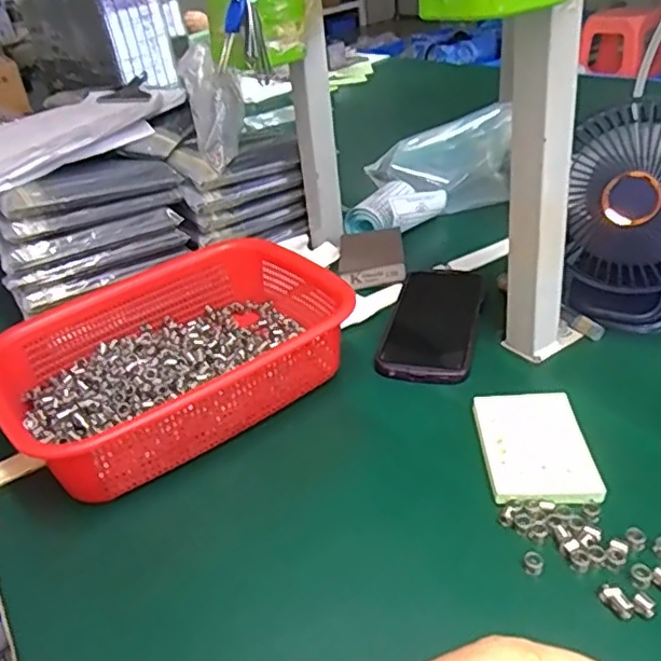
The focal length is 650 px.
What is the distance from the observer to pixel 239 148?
74.4cm

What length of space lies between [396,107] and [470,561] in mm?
1758

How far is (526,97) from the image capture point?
454 millimetres

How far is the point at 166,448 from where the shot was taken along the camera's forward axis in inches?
18.51

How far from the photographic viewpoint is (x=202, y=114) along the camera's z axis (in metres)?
0.696

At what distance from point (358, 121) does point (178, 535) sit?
5.404ft

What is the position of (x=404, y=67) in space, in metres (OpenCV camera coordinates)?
(0.210, -0.758, 1.862)

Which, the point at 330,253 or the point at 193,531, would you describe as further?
the point at 330,253

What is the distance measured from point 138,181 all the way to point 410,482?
17.42 inches

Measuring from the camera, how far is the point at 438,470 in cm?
47.3

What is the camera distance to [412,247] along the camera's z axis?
33.43 inches

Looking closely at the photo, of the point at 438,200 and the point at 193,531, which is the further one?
the point at 438,200

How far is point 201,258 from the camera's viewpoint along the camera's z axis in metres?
0.645

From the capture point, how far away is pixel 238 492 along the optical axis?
49.0 cm

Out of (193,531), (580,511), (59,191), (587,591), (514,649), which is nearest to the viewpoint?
(514,649)

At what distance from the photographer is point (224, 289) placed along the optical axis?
662 mm

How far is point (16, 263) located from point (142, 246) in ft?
0.434

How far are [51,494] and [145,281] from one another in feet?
0.731

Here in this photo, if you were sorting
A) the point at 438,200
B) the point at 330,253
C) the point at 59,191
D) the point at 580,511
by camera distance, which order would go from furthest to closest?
the point at 438,200 → the point at 330,253 → the point at 59,191 → the point at 580,511

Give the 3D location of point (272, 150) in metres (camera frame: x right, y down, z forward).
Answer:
(-0.070, -0.213, 0.753)

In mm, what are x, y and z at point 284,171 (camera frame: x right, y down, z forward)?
(-56, -187, 754)

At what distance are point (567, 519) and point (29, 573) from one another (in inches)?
14.04

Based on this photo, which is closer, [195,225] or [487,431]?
[487,431]
